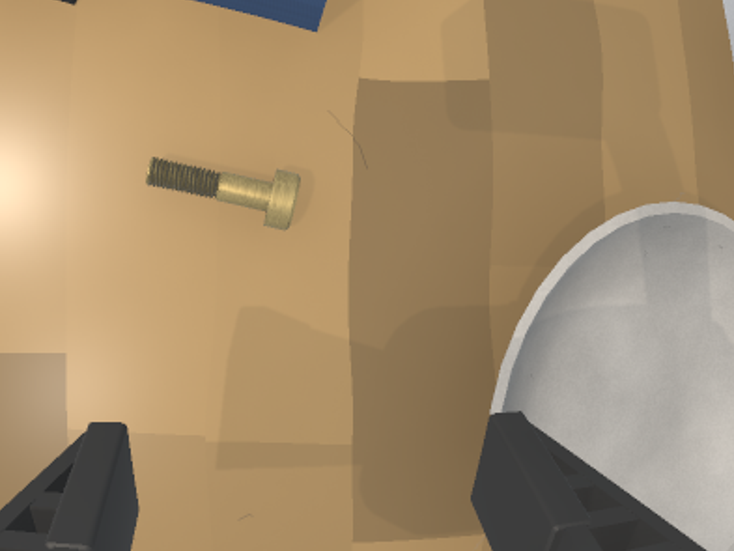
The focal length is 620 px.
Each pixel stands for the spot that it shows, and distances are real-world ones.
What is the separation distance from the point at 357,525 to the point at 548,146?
12.5 centimetres

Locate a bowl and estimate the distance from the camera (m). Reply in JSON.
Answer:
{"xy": [665, 367], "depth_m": 0.187}

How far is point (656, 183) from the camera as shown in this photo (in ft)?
0.626

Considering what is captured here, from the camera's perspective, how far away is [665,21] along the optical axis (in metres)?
0.193

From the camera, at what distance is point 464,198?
177 millimetres

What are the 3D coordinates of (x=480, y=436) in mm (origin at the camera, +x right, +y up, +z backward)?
(35, -47, -179)

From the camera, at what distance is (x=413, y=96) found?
174mm

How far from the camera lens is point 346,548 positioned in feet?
0.561

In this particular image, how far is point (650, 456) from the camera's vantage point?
7.35 inches

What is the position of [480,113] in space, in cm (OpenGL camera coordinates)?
(3.5, 4.7, -17.8)

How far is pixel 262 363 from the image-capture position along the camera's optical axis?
0.166 m

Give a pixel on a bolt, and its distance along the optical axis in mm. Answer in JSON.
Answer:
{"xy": [232, 189], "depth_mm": 153}

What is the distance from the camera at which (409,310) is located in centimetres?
17.4
